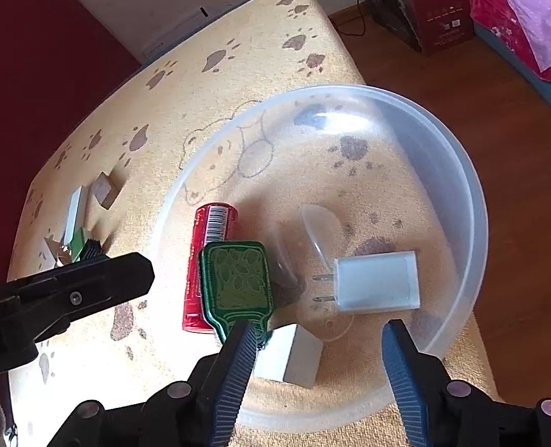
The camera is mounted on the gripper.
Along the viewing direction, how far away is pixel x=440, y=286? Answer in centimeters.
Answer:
16.2 cm
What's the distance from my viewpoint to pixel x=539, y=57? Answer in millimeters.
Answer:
674 mm
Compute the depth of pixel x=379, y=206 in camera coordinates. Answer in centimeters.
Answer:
20.0 cm
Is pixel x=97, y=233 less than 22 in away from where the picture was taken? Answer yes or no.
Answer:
yes
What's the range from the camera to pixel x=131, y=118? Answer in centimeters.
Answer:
44.5 cm
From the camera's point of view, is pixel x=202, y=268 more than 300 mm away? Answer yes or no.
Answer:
no
